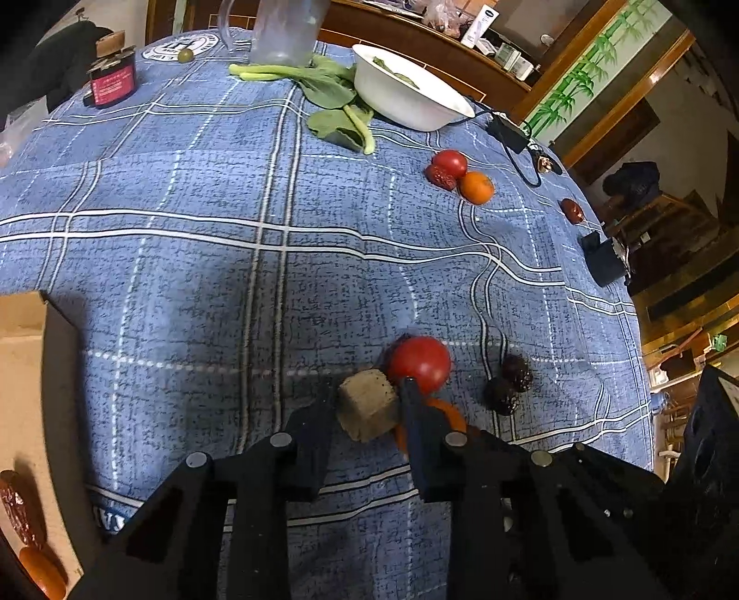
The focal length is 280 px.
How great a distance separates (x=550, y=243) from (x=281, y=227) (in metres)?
0.242

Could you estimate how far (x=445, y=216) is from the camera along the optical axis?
21.5 centimetres

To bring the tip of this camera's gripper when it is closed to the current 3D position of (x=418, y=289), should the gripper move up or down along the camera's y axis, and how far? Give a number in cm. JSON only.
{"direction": "up", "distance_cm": 4.7}

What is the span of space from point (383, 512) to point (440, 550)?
48 millimetres

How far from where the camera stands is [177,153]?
13.6cm

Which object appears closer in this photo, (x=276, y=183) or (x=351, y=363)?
(x=351, y=363)

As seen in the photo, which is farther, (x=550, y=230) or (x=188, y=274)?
(x=550, y=230)

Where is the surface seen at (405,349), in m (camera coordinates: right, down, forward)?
(0.018, 0.018, 0.134)

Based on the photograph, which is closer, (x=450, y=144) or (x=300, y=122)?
(x=300, y=122)

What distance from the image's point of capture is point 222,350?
0.392 feet

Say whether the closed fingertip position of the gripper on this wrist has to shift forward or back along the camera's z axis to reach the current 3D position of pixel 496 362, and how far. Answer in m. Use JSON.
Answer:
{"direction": "forward", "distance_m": 0.044}

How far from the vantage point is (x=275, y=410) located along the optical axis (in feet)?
0.388

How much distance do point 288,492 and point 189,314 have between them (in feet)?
0.321

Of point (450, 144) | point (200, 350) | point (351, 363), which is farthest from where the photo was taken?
point (450, 144)

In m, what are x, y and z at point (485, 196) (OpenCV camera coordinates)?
(0.109, -0.106, 0.233)

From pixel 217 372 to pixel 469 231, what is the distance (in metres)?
0.209

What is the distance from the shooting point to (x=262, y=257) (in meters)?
0.146

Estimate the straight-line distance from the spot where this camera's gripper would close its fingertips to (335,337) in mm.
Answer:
29

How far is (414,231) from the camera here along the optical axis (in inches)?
7.74

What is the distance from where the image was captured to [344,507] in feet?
0.361

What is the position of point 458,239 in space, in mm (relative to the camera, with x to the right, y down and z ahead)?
(71, -56, 209)

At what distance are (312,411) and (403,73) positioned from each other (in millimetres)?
361

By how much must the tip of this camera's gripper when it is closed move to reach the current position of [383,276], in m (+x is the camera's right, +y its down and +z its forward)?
(0.009, -0.055, 0.035)

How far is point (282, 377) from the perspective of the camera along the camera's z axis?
0.410 ft

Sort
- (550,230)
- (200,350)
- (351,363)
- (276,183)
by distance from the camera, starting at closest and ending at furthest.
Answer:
(200,350)
(351,363)
(276,183)
(550,230)

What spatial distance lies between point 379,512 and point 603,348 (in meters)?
0.308

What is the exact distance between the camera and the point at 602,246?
28.6cm
